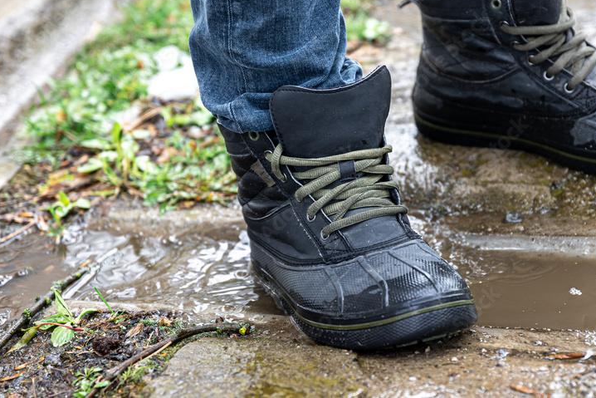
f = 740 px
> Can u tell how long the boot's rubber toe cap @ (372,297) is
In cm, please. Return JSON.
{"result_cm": 15.4}
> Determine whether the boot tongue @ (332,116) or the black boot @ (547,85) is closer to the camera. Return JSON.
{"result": "boot tongue"}
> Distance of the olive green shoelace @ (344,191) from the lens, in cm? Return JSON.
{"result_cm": 60.3}
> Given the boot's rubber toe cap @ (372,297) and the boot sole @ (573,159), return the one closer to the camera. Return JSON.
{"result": "boot's rubber toe cap"}
